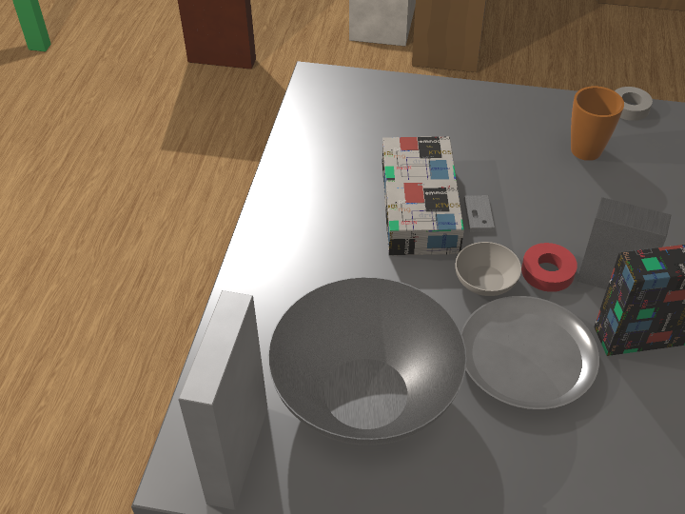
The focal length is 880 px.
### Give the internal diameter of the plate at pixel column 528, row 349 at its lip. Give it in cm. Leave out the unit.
16.4

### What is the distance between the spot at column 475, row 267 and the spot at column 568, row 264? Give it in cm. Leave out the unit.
12.1

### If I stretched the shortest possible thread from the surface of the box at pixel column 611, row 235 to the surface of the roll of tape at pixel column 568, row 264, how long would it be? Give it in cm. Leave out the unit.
0.4

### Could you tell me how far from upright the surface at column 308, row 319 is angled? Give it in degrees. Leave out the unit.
31

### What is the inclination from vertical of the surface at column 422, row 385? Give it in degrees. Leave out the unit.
47

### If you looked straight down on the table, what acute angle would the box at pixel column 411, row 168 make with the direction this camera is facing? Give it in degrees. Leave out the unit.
1

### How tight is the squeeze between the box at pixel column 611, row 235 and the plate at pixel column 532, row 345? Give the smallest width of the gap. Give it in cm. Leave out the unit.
6.4

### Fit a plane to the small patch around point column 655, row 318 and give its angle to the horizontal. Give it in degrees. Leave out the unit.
90

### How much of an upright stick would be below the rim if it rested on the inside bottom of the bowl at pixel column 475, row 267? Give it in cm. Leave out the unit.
2.7

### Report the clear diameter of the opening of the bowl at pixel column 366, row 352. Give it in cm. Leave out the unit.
21.9

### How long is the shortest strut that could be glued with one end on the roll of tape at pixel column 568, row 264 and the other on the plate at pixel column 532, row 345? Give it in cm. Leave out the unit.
2.9

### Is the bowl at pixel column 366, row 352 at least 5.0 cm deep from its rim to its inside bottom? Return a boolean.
True

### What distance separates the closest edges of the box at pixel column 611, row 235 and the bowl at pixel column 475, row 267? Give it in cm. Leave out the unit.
7.7

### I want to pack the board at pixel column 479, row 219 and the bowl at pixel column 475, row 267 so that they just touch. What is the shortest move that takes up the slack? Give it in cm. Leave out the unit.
4.8

